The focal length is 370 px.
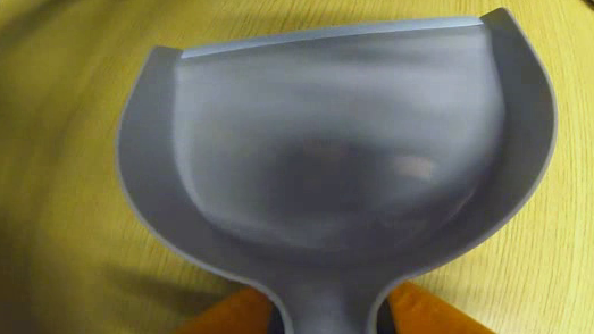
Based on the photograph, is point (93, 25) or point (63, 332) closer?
point (63, 332)

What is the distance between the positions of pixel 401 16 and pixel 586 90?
13.4cm

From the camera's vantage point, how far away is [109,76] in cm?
22.4

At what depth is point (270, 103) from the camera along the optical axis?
6.77 inches

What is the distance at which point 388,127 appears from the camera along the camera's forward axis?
158mm

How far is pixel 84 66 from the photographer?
0.23m

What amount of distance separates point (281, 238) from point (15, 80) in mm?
286

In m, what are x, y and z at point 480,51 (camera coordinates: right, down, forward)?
(0.090, -0.062, 0.153)

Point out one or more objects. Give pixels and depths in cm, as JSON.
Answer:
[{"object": "dustpan", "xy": [333, 134], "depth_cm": 16.3}]

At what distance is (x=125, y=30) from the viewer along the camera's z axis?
23.9 cm

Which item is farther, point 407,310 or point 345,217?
point 345,217

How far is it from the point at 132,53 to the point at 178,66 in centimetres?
7.2

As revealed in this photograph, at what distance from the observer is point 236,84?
178mm

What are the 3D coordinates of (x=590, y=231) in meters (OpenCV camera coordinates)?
(0.150, 0.045, 0.143)

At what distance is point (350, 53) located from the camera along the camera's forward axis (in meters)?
0.17

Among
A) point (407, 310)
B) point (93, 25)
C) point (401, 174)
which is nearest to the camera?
point (407, 310)

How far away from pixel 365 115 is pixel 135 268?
0.485 feet

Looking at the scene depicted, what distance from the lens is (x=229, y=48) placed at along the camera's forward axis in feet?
0.60
